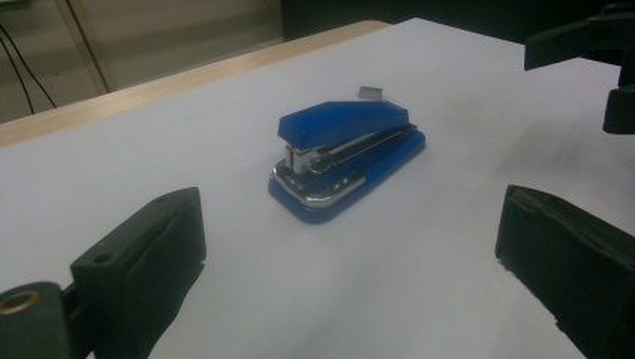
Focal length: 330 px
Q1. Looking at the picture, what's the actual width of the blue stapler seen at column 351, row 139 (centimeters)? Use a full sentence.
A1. The span of the blue stapler seen at column 351, row 139 from edge to edge is 7 centimeters.

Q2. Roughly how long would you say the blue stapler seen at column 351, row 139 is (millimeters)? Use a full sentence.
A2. Taking its longest dimension, the blue stapler seen at column 351, row 139 measures about 115 millimeters.

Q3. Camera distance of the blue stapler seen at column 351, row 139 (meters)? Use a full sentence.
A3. From the lens, the blue stapler seen at column 351, row 139 is about 0.22 meters away.

